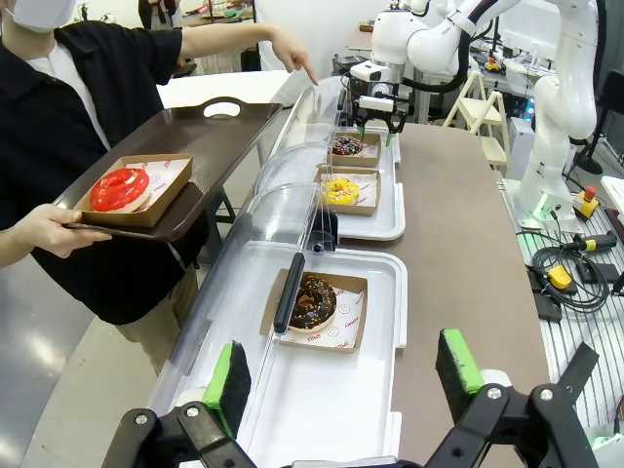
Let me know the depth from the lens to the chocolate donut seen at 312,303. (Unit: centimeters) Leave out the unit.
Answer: 52.4
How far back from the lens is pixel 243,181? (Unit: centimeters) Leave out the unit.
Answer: 237.1
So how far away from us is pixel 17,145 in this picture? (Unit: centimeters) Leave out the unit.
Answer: 38.5
